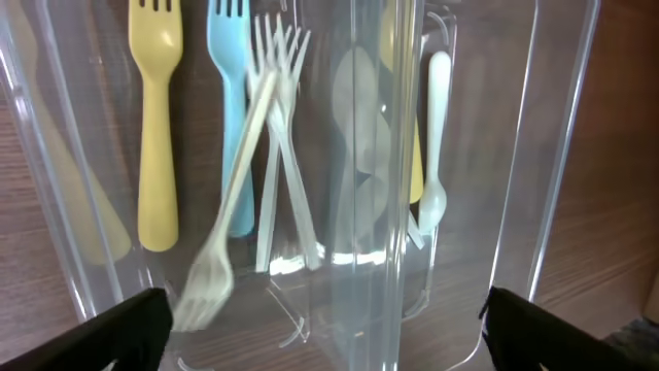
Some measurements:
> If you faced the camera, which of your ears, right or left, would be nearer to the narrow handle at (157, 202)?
right
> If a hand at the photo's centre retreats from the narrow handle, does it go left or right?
right
